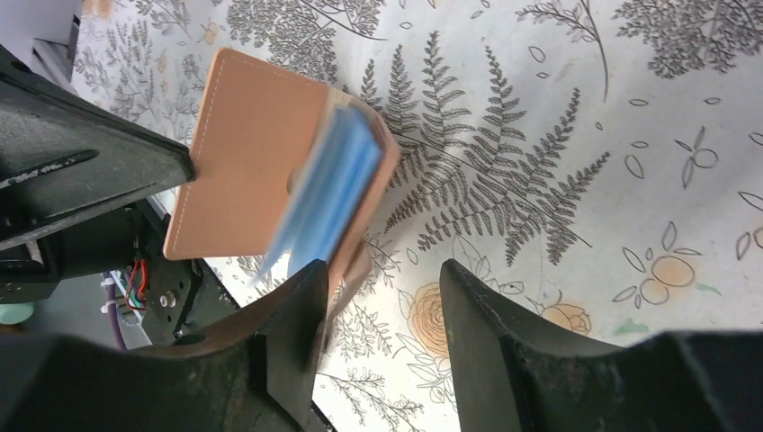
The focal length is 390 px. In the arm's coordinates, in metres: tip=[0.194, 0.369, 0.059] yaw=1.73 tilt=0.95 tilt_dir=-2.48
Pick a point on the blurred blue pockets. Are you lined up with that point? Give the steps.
Blurred blue pockets: at (328, 193)
Going straight down, the gripper lands at: (443, 250)
Offset right in the picture ≈ -0.030 m
Offset up in the picture ≈ 0.028 m
Picture right, in the arm's axes = (cos(yaw), sin(yaw)) = (cos(1.73), sin(1.73)) = (-0.159, 0.987)
Picture up, in the arm's axes = (-sin(yaw), cos(yaw)) = (-0.987, -0.159)
Move = offset right · picture right + offset up · picture up = -0.030 · (-0.159, 0.987) + 0.028 · (-0.987, -0.159) = (-0.023, -0.034) m
Target = tip + move = (0.194, 0.369) + (-0.023, -0.034) = (0.171, 0.335) m
Length of the move = √((-0.023)² + (-0.034)²) = 0.041 m
Lined up (within 0.02 m)? 0.041 ≥ 0.02, so no
